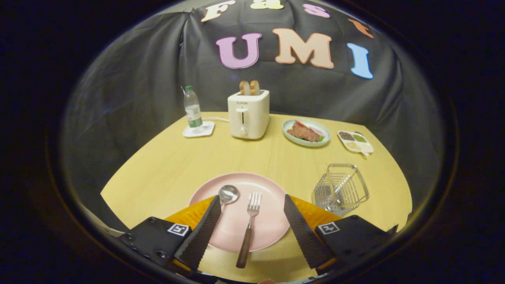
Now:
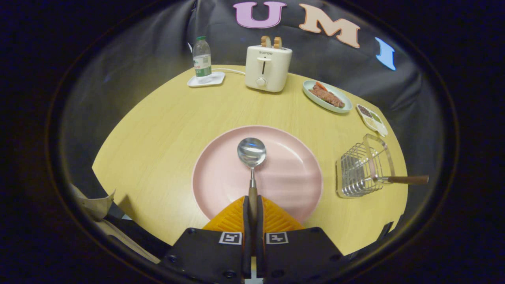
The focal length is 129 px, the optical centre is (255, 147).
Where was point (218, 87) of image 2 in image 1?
[209, 138]
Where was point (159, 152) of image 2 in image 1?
[162, 192]
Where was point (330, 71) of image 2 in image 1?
[310, 105]
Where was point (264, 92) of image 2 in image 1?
[247, 140]
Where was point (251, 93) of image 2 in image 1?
[236, 142]
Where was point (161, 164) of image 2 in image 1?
[164, 202]
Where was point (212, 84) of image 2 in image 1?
[204, 135]
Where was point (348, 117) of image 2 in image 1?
[327, 148]
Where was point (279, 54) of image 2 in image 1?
[254, 102]
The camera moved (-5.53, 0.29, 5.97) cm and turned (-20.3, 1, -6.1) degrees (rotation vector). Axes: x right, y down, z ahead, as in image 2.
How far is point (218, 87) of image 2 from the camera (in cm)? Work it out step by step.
Match in image 1: (209, 138)
Lens distortion: too large to triangulate
Depth ≈ 39.6 cm
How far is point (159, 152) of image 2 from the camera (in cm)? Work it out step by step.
Match in image 1: (162, 192)
Lens distortion: too large to triangulate
Depth ≈ 24.2 cm
